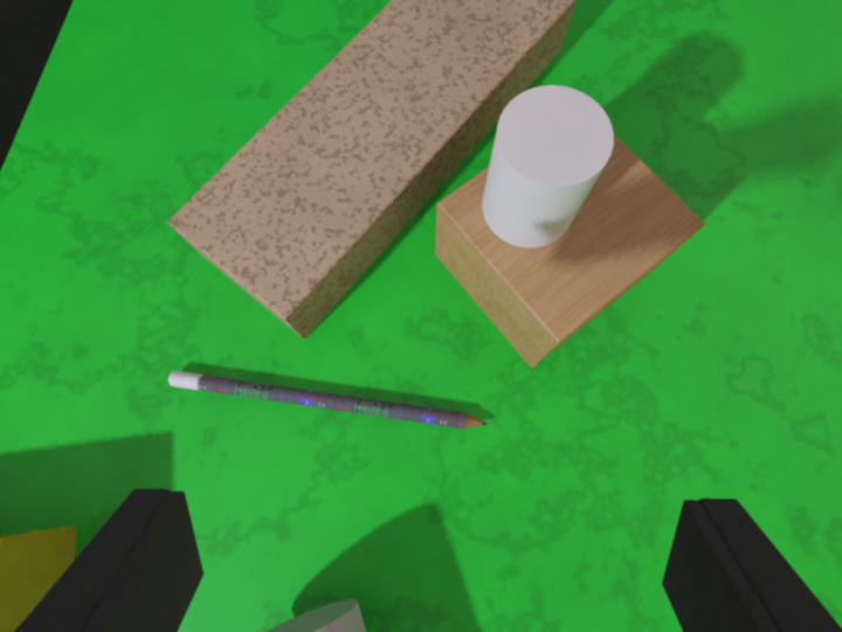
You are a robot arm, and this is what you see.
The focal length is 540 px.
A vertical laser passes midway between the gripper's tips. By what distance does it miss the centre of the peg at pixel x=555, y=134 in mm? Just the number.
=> 119
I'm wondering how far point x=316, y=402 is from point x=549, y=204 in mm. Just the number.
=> 134
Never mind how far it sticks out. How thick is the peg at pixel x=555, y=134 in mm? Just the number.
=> 36
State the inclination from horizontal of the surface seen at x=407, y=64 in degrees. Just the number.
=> 0
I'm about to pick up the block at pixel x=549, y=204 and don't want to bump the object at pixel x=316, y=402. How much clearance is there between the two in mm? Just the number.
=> 34
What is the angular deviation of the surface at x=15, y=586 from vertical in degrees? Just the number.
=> 0
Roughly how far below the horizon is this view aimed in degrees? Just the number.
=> 74
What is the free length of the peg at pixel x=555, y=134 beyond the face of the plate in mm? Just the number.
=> 47
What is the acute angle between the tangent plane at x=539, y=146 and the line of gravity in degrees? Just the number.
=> 90
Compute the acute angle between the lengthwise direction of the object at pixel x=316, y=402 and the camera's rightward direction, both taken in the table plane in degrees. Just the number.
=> 8
